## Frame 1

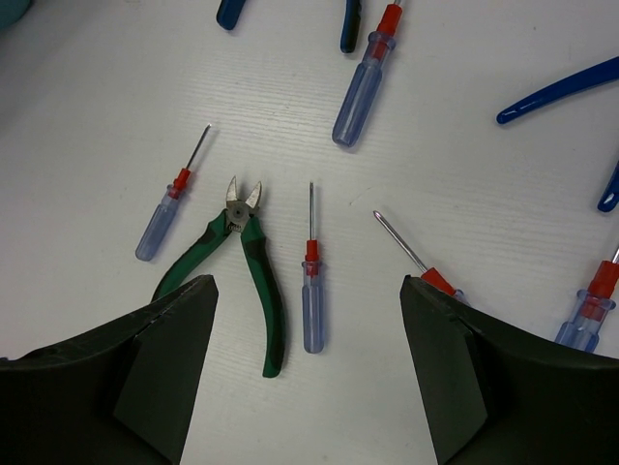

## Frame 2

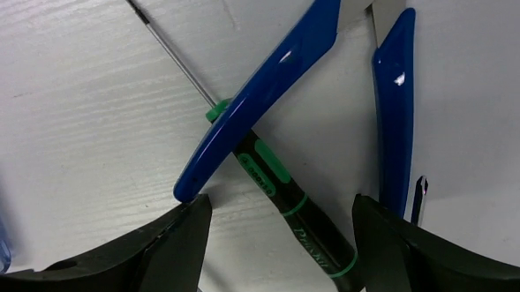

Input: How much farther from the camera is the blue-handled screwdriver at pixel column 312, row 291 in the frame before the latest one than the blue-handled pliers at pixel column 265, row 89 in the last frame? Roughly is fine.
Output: 7 in
